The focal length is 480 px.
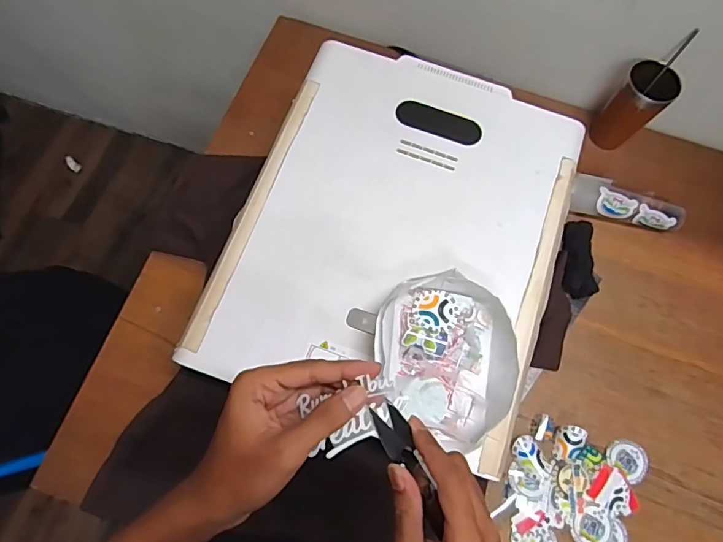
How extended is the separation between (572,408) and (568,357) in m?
0.075

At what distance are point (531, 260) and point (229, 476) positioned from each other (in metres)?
0.452

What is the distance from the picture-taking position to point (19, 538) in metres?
1.281

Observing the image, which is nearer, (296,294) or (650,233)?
(296,294)

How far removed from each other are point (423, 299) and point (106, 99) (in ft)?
5.376

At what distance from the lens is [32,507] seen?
4.312ft

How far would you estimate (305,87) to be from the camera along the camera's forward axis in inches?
26.74

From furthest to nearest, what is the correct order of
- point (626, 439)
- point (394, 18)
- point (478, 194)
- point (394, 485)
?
point (394, 18) → point (626, 439) → point (478, 194) → point (394, 485)

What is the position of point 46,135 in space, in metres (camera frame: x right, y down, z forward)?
(-1.110, -0.480, 1.685)

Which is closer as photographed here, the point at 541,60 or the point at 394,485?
the point at 394,485

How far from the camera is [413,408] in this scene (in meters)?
0.534

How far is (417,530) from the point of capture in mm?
323

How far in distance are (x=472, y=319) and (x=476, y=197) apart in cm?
16.7

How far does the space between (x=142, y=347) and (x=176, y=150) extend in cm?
118.7

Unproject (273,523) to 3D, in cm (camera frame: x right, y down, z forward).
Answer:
(-10.8, 30.9, 58.3)

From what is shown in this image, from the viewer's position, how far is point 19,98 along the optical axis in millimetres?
1770

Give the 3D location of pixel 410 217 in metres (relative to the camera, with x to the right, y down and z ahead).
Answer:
(0.063, -0.070, 0.620)

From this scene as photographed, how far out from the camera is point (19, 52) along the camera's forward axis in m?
1.652

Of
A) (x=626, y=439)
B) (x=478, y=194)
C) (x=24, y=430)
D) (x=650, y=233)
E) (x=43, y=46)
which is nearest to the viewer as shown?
(x=478, y=194)

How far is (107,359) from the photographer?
695 mm

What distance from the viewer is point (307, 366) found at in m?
0.335

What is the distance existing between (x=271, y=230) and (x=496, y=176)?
1.012ft

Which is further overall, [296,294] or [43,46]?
[43,46]
